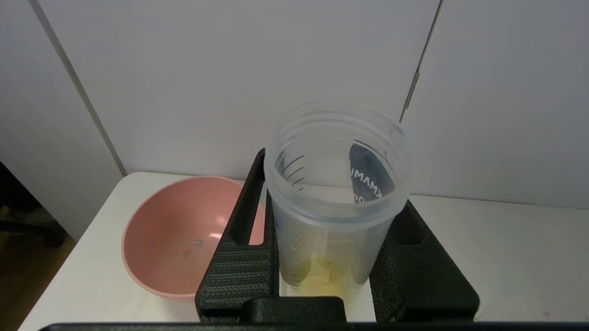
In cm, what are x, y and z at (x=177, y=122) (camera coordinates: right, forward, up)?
(-15.1, 39.3, 5.4)

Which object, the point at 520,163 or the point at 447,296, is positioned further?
the point at 520,163

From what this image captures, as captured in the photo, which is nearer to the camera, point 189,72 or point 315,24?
point 315,24

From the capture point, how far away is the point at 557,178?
0.413 meters

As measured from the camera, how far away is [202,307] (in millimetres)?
63

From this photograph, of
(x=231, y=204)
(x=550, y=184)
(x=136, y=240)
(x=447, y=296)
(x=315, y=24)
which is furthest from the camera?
(x=550, y=184)

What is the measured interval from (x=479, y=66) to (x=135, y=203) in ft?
1.551

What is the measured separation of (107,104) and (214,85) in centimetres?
15.1

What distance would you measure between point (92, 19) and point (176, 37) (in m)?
0.085

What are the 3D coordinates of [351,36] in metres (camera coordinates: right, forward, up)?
(0.060, 0.295, 0.127)

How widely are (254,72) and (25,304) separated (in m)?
1.277

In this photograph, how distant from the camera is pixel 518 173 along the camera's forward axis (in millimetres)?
411

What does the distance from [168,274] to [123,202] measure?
15.7 cm

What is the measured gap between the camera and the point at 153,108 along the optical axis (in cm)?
37.8

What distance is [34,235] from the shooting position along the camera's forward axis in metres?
1.138

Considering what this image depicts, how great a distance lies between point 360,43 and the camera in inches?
11.79

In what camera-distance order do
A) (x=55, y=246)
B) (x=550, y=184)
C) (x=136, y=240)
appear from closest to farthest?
(x=136, y=240)
(x=550, y=184)
(x=55, y=246)

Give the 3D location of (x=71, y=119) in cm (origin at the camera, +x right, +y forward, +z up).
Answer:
(-31.0, 41.4, 6.1)

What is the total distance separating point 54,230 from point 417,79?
140.2 centimetres

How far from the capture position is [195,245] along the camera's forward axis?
14.88 inches

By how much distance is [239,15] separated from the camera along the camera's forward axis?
28.7 centimetres

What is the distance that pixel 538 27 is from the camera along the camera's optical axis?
0.276m

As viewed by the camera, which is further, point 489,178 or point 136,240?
point 489,178
